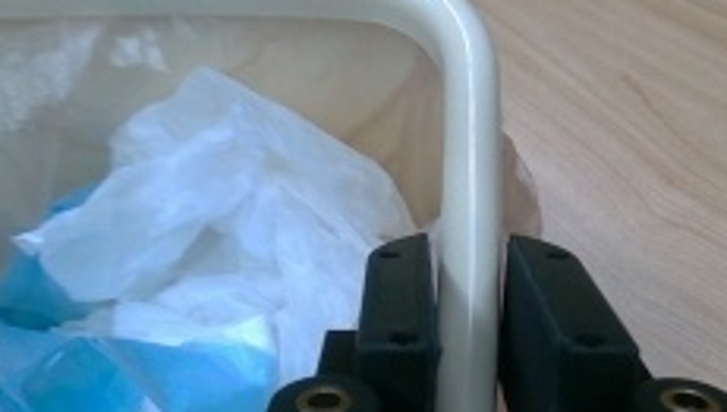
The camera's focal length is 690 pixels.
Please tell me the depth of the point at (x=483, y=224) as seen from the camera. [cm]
Its depth is about 9.6 cm.
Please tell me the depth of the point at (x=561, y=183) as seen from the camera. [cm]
Its depth is about 27.0 cm.
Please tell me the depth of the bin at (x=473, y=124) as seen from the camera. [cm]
Its depth is about 10.2 cm.
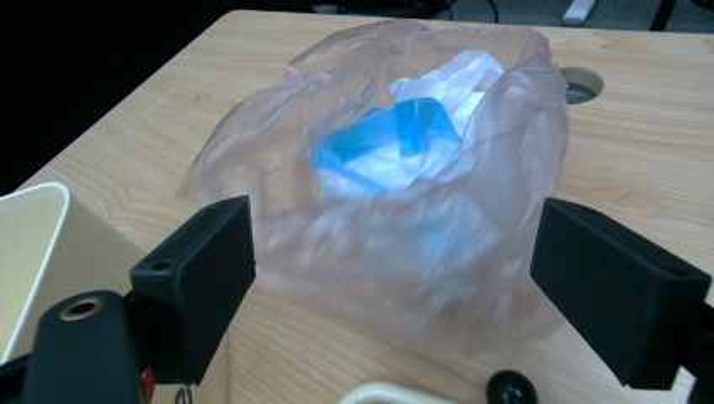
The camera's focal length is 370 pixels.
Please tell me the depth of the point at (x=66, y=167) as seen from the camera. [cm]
Its depth is about 46.1 cm.
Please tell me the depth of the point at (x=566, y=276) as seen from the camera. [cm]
Its depth is about 8.7 cm.
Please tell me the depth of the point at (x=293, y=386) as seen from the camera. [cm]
Its depth is about 23.0 cm.
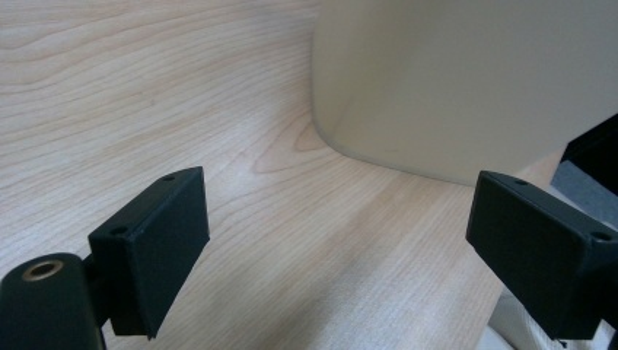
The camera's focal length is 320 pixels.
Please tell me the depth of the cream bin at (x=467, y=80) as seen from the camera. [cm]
Its depth is about 13.7 cm.
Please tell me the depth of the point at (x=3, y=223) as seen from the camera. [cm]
Its depth is about 10.9 cm.
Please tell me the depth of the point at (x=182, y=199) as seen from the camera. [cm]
Its depth is about 8.1 cm.
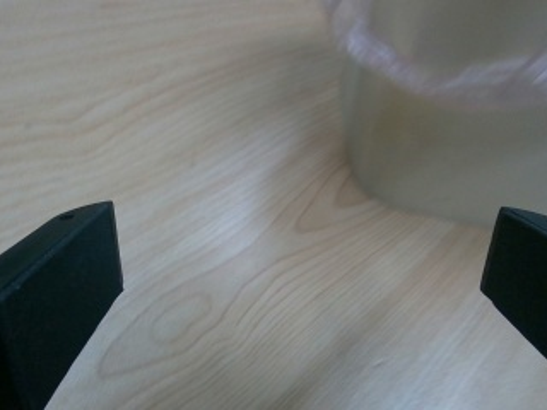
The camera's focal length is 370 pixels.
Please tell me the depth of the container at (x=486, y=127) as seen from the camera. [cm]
Its depth is about 15.2 cm.
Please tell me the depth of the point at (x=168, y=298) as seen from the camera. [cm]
Its depth is about 14.2 cm.
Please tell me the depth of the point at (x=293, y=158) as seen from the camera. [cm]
Its depth is about 20.5 cm.
